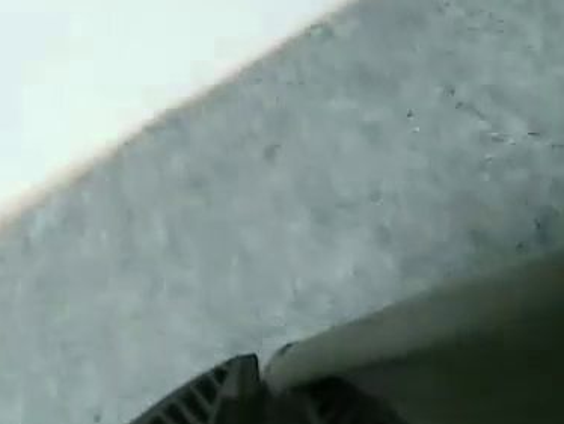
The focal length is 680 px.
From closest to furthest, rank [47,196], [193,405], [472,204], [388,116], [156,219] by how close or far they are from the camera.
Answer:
[193,405]
[472,204]
[388,116]
[156,219]
[47,196]

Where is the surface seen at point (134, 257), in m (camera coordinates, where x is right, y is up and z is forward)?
(-0.066, -0.020, 0.307)

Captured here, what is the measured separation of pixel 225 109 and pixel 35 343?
0.14m

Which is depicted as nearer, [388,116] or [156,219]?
[388,116]

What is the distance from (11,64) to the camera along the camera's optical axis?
297mm

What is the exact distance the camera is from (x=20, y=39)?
0.29 meters

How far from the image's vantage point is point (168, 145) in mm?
328

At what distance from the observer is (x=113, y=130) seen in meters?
0.34

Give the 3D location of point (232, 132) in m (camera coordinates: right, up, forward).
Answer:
(-0.022, 0.036, 0.311)

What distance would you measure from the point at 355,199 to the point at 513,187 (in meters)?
0.06

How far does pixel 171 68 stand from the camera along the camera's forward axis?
0.32 meters

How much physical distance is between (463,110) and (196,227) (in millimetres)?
121

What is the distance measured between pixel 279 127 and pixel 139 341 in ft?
0.36

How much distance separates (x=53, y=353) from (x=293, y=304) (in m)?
0.12

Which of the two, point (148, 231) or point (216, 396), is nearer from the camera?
point (216, 396)

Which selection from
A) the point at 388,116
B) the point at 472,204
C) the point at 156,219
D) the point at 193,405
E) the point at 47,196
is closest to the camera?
the point at 193,405

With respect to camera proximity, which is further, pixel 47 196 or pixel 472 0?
pixel 47 196

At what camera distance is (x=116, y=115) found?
33.1 cm

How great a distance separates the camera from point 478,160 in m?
0.24

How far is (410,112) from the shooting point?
0.27 meters

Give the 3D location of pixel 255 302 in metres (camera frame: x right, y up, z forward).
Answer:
(-0.010, -0.035, 0.265)

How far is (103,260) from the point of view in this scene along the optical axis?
0.32 meters

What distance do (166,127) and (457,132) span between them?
0.15 m
